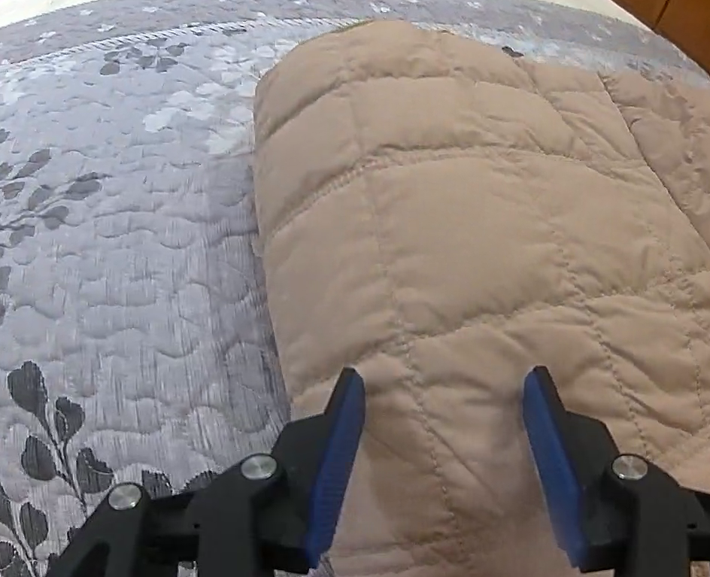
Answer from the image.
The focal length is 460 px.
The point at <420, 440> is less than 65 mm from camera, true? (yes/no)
no
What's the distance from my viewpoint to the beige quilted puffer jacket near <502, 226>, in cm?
14.6 cm
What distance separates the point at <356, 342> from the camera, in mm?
141 mm
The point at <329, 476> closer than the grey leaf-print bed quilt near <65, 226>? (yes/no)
yes
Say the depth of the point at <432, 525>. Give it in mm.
112 mm
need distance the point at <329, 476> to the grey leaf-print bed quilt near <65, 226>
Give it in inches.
9.2 in
